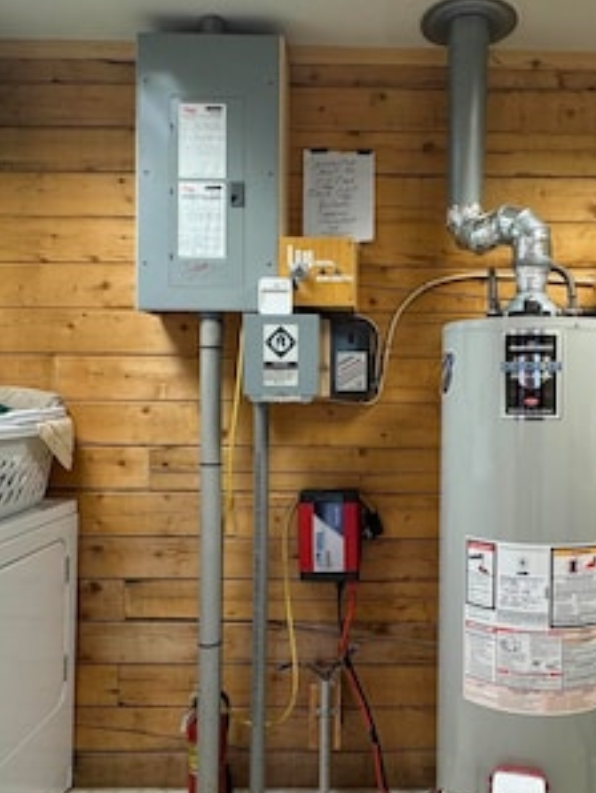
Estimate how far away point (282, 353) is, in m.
1.800
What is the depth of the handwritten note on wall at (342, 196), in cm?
210.0
